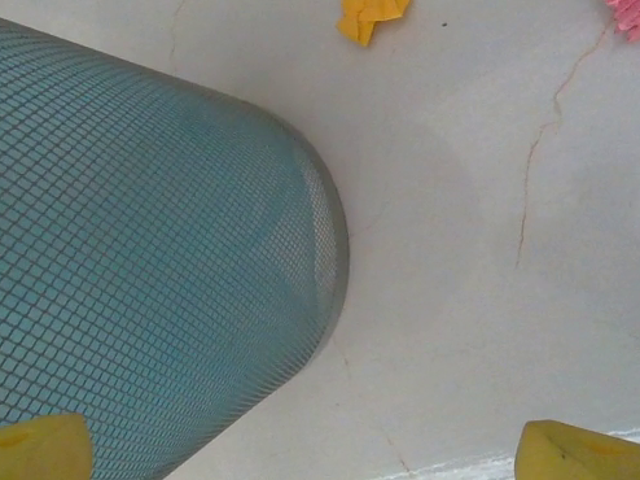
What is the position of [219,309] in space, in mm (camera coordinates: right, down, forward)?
(-43, 29, 213)

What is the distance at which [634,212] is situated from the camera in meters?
0.250

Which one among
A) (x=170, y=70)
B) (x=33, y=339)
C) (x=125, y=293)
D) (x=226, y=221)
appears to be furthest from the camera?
(x=170, y=70)

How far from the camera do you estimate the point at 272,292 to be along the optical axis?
0.253 metres

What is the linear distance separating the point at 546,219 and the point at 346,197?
0.373 feet

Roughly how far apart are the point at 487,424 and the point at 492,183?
0.136 meters

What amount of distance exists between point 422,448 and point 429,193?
15.4cm

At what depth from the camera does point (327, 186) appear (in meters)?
0.316

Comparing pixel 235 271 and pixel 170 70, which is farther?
pixel 170 70

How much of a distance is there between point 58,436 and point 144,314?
0.306ft

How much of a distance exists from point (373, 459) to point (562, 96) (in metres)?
0.239

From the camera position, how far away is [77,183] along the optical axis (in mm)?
157

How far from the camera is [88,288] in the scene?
0.153m

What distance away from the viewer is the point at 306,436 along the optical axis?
0.349 m

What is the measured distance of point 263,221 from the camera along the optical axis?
25.2 cm

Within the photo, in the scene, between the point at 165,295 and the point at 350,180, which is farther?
the point at 350,180

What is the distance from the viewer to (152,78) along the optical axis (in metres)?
0.235

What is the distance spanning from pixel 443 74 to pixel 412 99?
0.021 meters

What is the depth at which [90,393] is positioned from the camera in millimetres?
153

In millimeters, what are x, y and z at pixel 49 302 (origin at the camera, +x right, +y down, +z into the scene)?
(-77, 18, 140)

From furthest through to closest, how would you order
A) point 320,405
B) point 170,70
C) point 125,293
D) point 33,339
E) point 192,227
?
point 170,70 → point 320,405 → point 192,227 → point 125,293 → point 33,339

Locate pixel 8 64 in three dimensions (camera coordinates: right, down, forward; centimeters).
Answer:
(-9.8, -5.6, 15.7)

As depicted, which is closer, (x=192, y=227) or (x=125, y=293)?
(x=125, y=293)
